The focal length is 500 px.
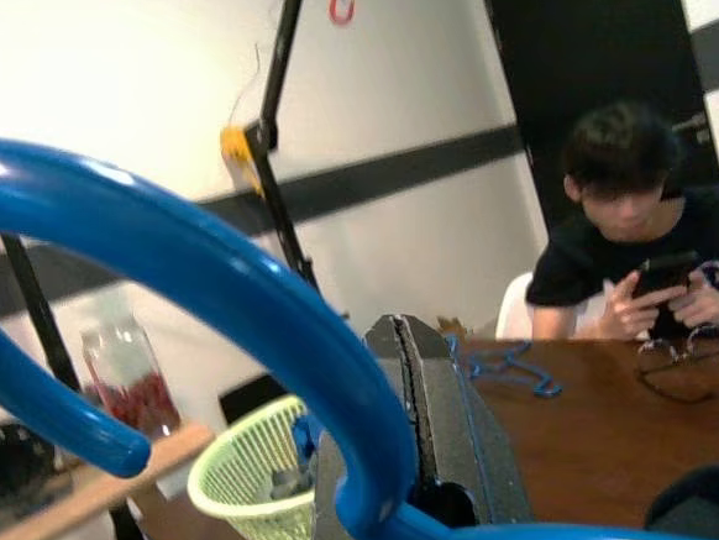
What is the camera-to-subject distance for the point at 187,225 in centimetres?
3.6

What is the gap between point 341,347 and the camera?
0.044 m

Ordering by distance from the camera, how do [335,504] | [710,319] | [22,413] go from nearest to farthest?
[335,504]
[22,413]
[710,319]

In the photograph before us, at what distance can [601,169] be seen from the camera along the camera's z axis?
0.745 meters

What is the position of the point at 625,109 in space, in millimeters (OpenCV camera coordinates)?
(394, -238, 737)

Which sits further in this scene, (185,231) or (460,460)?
(460,460)

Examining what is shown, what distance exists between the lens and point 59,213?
0.034 m

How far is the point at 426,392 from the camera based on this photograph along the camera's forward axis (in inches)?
2.97

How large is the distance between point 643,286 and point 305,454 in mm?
514

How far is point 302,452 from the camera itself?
616 millimetres

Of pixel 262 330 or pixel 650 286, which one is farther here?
pixel 650 286

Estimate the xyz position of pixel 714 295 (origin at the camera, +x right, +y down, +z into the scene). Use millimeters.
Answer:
(489, 35, 690)

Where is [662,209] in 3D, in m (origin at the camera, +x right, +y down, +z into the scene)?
(0.490, -0.098, 0.807)

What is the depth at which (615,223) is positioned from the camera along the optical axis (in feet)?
2.566

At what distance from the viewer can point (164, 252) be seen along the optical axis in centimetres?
3.5

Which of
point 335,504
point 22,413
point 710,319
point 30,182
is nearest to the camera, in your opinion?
point 30,182

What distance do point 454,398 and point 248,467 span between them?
2.140 feet

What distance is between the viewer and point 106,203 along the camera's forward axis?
3.5cm

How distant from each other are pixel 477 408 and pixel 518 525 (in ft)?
0.061

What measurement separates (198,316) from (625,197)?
2.725 feet

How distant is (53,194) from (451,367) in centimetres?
6.4

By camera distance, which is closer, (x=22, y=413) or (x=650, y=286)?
(x=22, y=413)
